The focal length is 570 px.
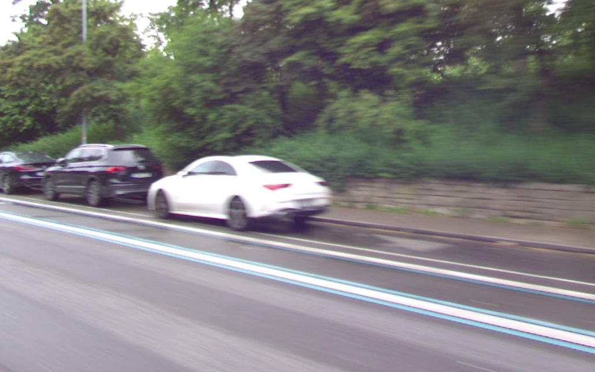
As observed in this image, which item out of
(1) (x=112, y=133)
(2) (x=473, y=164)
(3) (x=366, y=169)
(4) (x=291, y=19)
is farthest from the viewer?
(1) (x=112, y=133)

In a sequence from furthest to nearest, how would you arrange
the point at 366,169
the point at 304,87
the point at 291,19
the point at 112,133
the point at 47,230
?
1. the point at 112,133
2. the point at 304,87
3. the point at 291,19
4. the point at 366,169
5. the point at 47,230

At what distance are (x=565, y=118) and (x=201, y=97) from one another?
10.3m

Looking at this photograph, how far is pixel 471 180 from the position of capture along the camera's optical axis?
40.2 feet

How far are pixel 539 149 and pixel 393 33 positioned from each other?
626 cm

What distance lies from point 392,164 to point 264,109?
5.44 meters

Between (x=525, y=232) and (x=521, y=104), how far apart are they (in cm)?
532

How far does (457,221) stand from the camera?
39.1 feet

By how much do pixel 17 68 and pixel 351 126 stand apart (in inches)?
558

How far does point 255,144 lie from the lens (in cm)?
1820

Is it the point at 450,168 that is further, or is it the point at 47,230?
the point at 450,168

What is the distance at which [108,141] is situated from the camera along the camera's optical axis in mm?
24847

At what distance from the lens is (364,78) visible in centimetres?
1751

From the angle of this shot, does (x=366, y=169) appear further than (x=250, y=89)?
No

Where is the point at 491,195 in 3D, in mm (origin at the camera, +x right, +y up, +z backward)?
(4095, -199, -11870)

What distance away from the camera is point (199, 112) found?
57.6ft

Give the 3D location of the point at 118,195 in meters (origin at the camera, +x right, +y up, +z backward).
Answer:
(-4.64, -0.23, -15.52)

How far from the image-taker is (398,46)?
15.7 meters

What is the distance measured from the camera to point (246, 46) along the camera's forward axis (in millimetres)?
17399

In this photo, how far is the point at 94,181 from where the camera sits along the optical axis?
16095 millimetres

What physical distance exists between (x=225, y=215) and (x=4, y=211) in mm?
6836

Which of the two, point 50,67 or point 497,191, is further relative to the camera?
point 50,67

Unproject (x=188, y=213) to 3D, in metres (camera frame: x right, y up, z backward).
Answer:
(-2.27, -0.54, -12.42)
